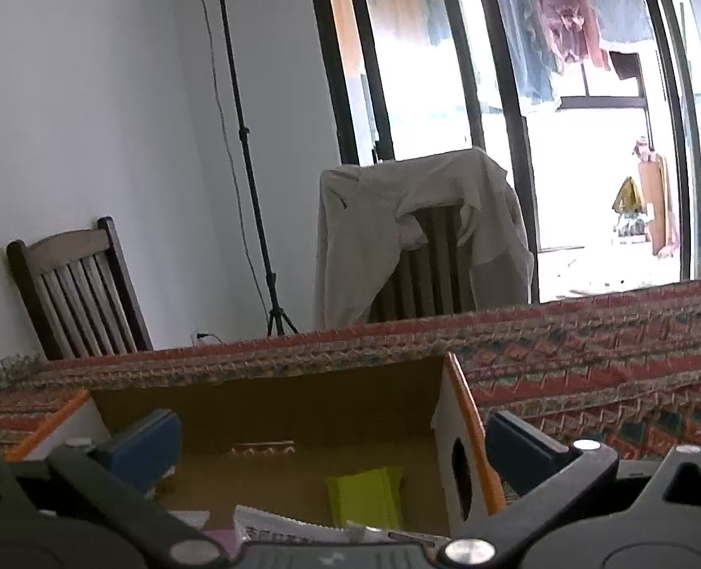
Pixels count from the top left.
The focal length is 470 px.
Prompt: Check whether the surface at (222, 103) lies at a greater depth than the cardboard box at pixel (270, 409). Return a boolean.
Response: True

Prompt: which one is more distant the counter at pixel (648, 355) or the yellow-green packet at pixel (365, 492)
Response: counter

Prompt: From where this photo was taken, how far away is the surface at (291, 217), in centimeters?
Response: 191.8

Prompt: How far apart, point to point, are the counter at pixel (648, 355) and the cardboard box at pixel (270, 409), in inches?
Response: 15.0

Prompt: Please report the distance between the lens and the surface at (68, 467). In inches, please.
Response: 2.8

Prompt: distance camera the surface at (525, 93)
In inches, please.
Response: 86.1

